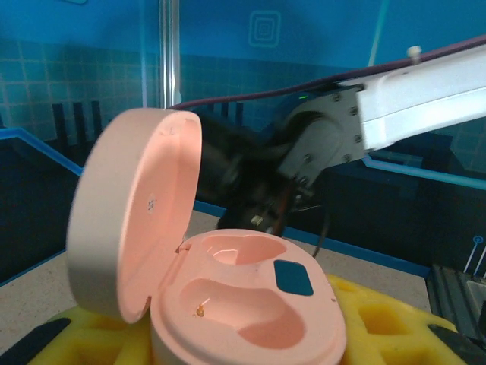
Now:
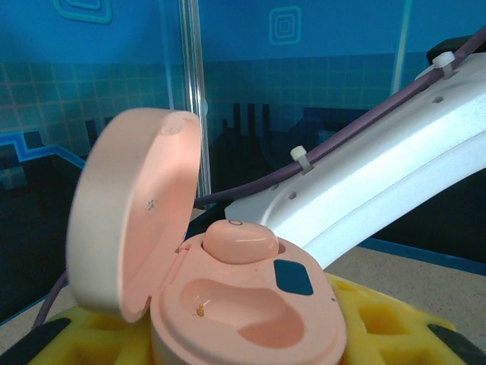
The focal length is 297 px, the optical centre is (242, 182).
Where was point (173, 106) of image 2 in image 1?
[146, 96]
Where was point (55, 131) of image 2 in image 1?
[18, 113]
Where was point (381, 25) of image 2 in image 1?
[354, 41]
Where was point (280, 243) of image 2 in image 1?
moved
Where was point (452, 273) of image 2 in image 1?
[397, 274]
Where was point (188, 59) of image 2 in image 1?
[165, 50]
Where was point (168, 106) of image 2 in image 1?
[141, 96]
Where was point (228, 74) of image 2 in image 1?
[205, 70]
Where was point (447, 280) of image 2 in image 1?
[392, 280]
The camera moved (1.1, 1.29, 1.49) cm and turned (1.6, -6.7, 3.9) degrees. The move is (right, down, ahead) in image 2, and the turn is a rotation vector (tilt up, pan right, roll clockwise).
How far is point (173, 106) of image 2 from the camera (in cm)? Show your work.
Same point in image 1: (146, 96)
Lens distortion: small
Without the rotation = (146, 96) rotated by (-1.6, 6.7, -3.9) degrees = (179, 113)
Shift in y = 113 − 106 = 7 px, too small to triangulate
Estimated depth ≈ 77.8 cm
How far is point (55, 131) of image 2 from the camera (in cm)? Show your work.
Same point in image 1: (18, 113)
Lens distortion: small
Without the rotation = (18, 113) rotated by (-1.6, 6.7, -3.9) degrees = (66, 140)
Shift in x = 66 − 55 = 11 px
Pixels from centre = 66 − 242 = -176 px
Depth = (focal length × move right − pixels from centre × move ahead) ÷ shift = (297 × 1.1 − (-176) × 1.49) ÷ 11 = (326.7 − (-262.24)) ÷ 11 = 588.94 ÷ 11 = 53.5 cm
